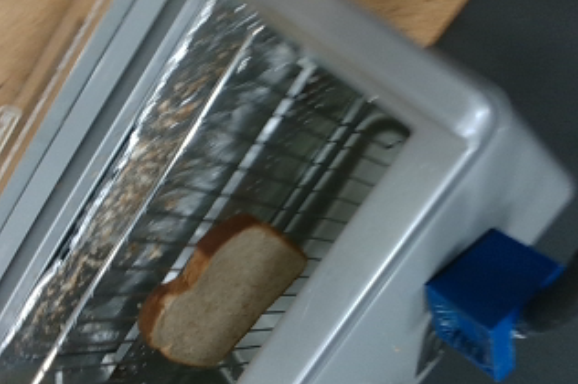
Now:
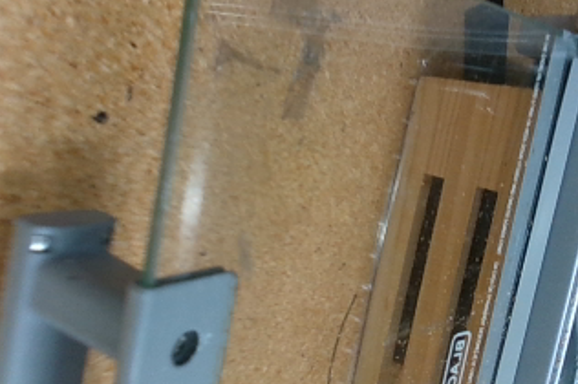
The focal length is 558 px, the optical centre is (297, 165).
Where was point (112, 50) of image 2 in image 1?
out of view
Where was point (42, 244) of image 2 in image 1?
out of view
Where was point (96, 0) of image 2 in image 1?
out of view
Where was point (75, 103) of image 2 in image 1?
out of view
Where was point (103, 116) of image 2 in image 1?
out of view
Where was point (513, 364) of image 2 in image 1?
[58, 159]
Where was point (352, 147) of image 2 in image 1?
out of view
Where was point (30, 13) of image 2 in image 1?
out of view
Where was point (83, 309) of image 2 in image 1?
out of view
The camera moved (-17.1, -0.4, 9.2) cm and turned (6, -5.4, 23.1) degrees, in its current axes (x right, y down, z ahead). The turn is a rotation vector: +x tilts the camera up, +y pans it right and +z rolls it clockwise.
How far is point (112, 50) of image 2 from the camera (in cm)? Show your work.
Match in image 1: out of view, so can't triangulate
Estimated depth: about 15.2 cm
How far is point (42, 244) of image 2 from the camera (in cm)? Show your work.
Match in image 1: out of view, so can't triangulate
Estimated depth: about 12.3 cm
